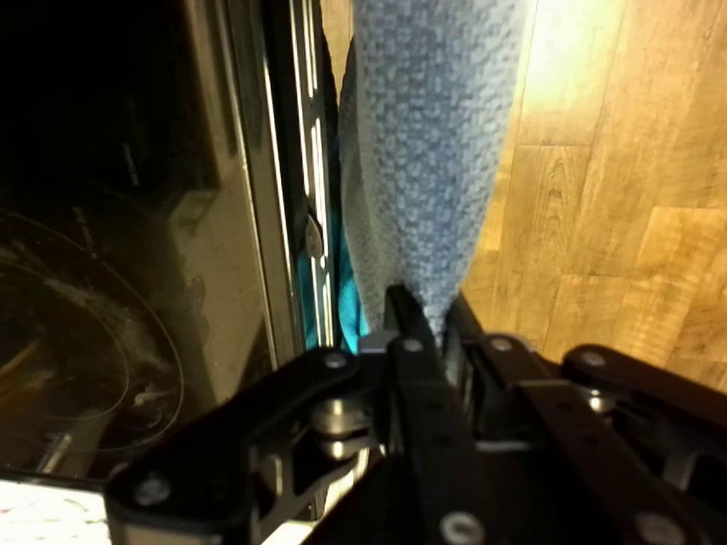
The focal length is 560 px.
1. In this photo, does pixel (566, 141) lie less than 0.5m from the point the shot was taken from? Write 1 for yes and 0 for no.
0
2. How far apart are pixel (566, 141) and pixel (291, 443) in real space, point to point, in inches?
Roughly 47.1in
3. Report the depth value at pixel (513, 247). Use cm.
Roughly 134.4cm
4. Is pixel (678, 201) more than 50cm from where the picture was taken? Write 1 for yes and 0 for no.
1
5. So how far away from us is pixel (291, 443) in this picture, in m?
Roughly 0.104m
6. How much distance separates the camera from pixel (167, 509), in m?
Roughly 0.080m
